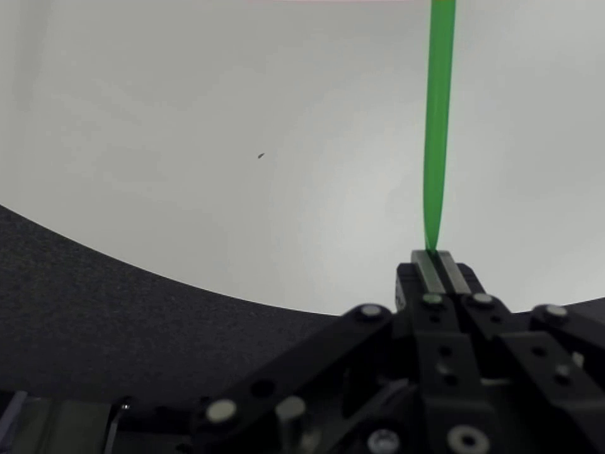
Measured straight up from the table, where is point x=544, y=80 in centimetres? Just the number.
0.0
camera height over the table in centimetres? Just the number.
29.2
